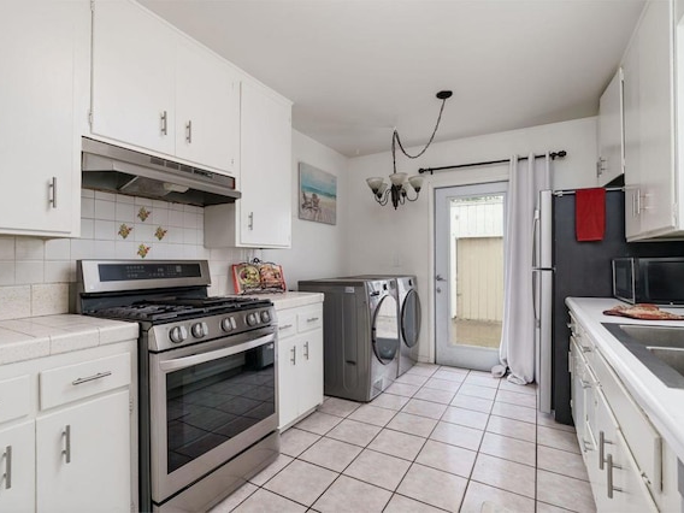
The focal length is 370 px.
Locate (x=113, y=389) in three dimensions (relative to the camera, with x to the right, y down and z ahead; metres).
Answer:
(-0.92, 0.54, 1.47)

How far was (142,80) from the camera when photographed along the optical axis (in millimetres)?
1841

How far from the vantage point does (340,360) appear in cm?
316

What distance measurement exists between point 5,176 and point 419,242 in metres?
3.55

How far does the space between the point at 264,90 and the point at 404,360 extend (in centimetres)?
275

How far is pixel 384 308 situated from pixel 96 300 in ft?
7.19

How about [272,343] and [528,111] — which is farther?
[528,111]

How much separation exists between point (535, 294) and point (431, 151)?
6.42 ft

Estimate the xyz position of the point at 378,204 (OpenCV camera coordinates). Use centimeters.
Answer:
(43, -62, 442)

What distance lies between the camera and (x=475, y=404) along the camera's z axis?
304cm

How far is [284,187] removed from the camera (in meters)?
2.89

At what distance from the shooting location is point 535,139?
3605mm

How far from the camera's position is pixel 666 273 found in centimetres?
210

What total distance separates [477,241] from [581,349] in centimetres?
208

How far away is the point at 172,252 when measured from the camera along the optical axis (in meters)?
2.37

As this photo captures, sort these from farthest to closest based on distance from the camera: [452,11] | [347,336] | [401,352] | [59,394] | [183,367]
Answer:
[401,352] → [347,336] → [452,11] → [183,367] → [59,394]

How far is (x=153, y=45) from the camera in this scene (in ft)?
6.22

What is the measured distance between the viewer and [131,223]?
2.13 metres

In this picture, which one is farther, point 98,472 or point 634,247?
point 634,247

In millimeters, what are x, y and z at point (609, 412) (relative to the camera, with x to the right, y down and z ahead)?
(900, 525, 1277)

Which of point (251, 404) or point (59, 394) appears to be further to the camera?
point (251, 404)

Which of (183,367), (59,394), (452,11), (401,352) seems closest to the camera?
(59,394)

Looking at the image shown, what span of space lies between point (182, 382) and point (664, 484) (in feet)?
5.36
